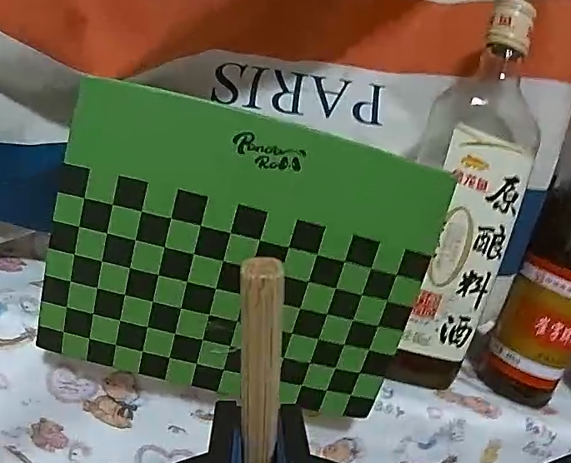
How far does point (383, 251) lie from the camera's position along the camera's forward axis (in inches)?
9.18

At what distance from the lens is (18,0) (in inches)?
9.41

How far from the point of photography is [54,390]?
0.25 metres

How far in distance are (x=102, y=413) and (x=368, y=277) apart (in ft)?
0.54

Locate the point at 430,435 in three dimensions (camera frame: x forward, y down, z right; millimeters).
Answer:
(288, 123, 91)

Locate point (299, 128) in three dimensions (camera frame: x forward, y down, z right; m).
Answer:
(0.216, -0.044, 0.006)

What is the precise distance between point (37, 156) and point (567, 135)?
355 mm

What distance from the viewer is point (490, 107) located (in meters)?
0.29

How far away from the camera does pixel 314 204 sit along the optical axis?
22.4 cm

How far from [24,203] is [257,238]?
16.6 cm

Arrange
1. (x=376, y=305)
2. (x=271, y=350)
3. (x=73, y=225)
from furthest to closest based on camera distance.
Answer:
(x=376, y=305) → (x=73, y=225) → (x=271, y=350)

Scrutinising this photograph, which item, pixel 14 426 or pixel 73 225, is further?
pixel 14 426

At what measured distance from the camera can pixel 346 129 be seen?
36.2cm

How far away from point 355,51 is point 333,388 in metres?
0.24

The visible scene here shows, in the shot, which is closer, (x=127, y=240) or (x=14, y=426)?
(x=127, y=240)

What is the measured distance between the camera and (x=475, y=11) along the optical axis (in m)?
0.35

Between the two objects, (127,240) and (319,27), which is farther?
(319,27)

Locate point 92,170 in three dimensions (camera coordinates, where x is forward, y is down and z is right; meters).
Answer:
(0.210, -0.028, -0.083)

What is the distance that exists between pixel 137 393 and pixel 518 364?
256 mm

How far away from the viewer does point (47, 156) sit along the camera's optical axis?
288 mm

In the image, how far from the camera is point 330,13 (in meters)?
0.32

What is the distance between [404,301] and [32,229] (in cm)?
23.1

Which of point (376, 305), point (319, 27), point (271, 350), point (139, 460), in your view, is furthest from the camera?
point (319, 27)
